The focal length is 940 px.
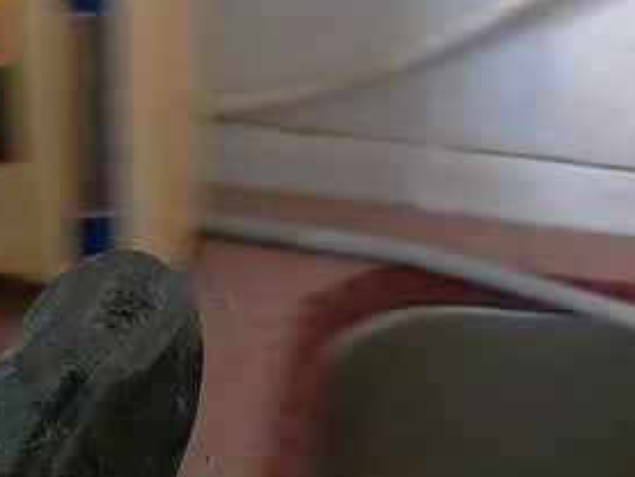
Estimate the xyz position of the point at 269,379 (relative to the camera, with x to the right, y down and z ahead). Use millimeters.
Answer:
(-17, 51, 335)

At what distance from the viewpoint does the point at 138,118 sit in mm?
316

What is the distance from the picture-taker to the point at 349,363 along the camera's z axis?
390 millimetres

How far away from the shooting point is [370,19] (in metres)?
0.456

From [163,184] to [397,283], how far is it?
0.126m

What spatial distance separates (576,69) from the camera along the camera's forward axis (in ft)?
1.510

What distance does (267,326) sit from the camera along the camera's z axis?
0.368 m

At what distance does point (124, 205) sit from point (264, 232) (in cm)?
11.5

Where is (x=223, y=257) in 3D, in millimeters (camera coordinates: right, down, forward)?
(-41, 9, 416)

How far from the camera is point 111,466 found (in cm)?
7.6

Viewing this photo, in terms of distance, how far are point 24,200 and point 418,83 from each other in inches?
8.52

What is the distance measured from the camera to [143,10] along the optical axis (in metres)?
0.302

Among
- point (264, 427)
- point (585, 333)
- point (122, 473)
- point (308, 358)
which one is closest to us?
point (122, 473)

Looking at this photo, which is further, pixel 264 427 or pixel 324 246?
pixel 324 246

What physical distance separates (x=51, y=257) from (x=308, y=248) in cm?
13.4

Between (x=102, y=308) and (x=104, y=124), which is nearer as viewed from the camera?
(x=102, y=308)

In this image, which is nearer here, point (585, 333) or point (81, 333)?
point (81, 333)

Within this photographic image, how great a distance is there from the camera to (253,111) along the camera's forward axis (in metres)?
0.475

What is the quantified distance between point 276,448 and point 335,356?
0.082 m

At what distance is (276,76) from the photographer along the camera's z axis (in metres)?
0.468

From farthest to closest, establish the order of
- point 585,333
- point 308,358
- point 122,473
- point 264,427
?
1. point 585,333
2. point 308,358
3. point 264,427
4. point 122,473

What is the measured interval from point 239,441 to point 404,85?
0.230m

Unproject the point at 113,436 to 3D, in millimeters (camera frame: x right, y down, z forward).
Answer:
(-16, 16, 77)
